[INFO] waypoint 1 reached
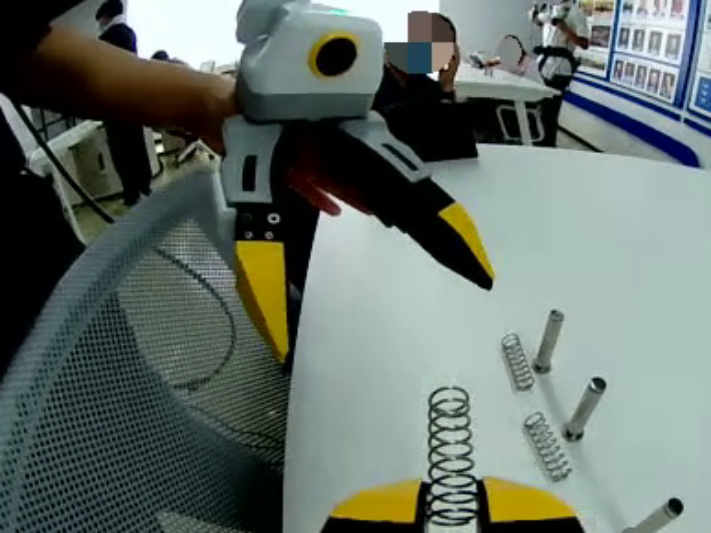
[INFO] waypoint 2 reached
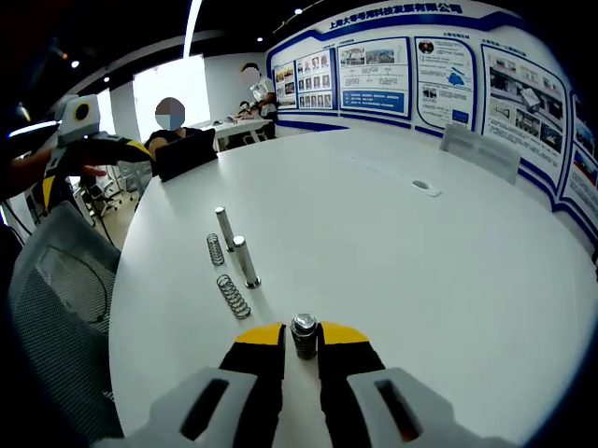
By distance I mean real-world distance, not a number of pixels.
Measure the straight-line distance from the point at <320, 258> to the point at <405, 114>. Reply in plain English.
The real-world distance between the point at <320, 258> and the point at <405, 114> is approximately 232.2 centimeters.
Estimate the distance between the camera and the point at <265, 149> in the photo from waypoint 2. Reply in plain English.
From where the picture was taken, the point at <265, 149> in the photo from waypoint 2 is about 66.7 centimeters away.
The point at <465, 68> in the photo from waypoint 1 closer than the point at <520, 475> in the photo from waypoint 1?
No.
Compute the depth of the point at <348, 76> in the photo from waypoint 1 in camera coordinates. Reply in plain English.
Along the camera's viewing axis, the point at <348, 76> in the photo from waypoint 1 is 19.3 centimeters out.
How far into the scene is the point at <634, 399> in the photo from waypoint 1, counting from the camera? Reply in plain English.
The camera sees the point at <634, 399> in the photo from waypoint 1 at a depth of 23.8 centimeters.
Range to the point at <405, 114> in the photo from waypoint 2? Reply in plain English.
The camera's distance to the point at <405, 114> in the photo from waypoint 2 comes out to 171.7 centimeters.
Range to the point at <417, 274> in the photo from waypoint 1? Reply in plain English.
The point at <417, 274> in the photo from waypoint 1 lies at roughly 40.8 centimeters from the camera.
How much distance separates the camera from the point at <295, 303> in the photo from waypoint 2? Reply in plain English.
The range from the camera to the point at <295, 303> in the photo from waypoint 2 is 17.5 centimeters.
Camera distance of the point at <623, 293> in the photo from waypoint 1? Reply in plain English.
Looking through the camera, the point at <623, 293> in the photo from waypoint 1 is about 35.1 centimeters away.
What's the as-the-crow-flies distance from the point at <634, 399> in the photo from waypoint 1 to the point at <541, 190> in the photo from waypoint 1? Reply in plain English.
The real-world distance between the point at <634, 399> in the photo from waypoint 1 and the point at <541, 190> in the photo from waypoint 1 is approximately 43.5 centimeters.
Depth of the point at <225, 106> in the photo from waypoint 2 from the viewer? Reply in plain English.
The camera is separated from the point at <225, 106> in the photo from waypoint 2 by 362.9 centimeters.
